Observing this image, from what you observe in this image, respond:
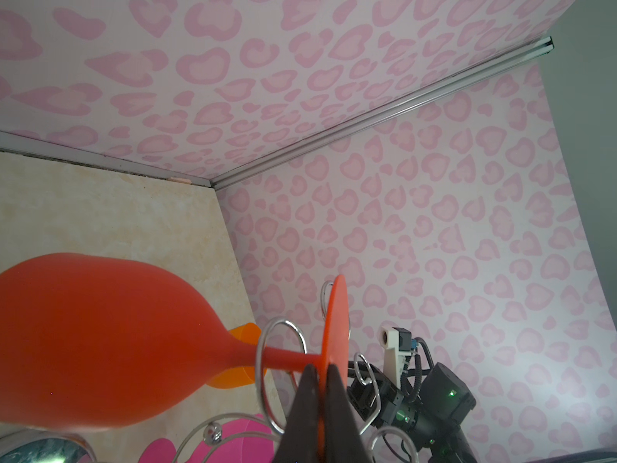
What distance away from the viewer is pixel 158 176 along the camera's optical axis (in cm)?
58.4

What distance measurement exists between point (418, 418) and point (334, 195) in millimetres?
535

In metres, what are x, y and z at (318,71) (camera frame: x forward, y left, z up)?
(0.466, -0.019, 0.268)

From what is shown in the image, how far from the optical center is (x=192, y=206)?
64.9 centimetres

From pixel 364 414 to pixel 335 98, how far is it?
1.877ft

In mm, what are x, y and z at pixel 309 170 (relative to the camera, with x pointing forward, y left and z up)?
(779, -5, 171)

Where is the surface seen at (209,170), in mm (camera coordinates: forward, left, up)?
(733, 273, 158)

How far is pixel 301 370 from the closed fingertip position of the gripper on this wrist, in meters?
0.01

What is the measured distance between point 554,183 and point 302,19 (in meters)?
0.75

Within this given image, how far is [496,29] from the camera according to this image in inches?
20.86

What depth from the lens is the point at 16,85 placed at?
11.67 inches

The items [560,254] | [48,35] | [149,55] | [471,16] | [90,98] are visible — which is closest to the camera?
[48,35]

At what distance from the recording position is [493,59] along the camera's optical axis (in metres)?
0.64

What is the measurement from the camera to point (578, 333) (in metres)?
0.67

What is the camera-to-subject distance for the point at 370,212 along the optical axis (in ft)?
2.48

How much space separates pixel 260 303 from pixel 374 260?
0.38 metres

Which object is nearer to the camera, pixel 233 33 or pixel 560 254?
pixel 233 33

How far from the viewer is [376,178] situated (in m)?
0.74

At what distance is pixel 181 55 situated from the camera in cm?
33.4

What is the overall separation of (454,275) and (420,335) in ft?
0.63

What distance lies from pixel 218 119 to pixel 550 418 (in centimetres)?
110.1

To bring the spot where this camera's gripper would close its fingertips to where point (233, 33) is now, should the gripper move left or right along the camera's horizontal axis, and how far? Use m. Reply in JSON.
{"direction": "left", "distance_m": 0.096}

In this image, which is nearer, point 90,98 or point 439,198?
point 90,98

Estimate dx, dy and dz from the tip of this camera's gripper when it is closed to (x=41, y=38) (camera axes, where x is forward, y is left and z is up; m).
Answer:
(0.166, 0.259, 0.225)

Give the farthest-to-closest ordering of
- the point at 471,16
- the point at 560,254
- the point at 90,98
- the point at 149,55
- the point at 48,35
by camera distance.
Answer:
the point at 560,254
the point at 471,16
the point at 90,98
the point at 149,55
the point at 48,35

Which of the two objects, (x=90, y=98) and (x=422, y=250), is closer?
(x=90, y=98)

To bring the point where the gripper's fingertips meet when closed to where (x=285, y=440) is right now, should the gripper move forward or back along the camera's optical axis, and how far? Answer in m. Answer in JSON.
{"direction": "back", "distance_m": 0.032}
